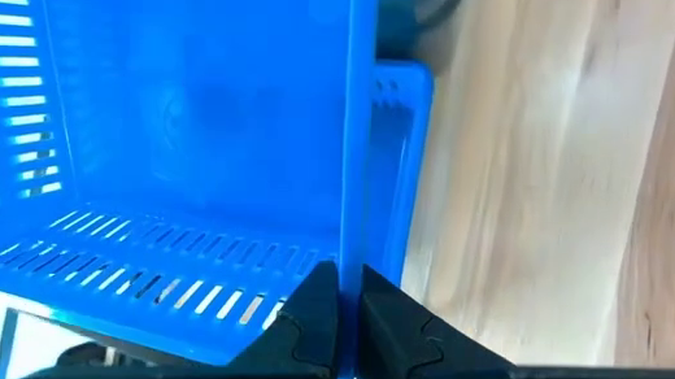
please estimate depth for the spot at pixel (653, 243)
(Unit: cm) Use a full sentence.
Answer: The spot at pixel (653, 243) is at a depth of 26 cm.
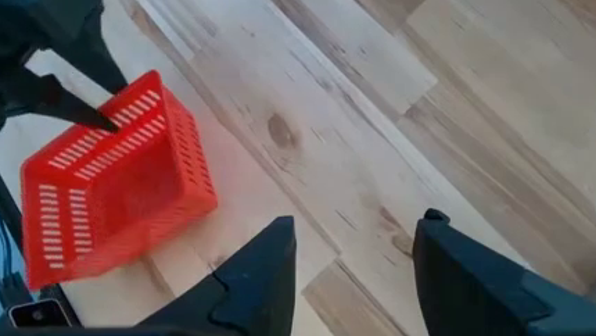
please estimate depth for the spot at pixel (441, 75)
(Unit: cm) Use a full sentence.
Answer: The spot at pixel (441, 75) is at a depth of 31 cm.
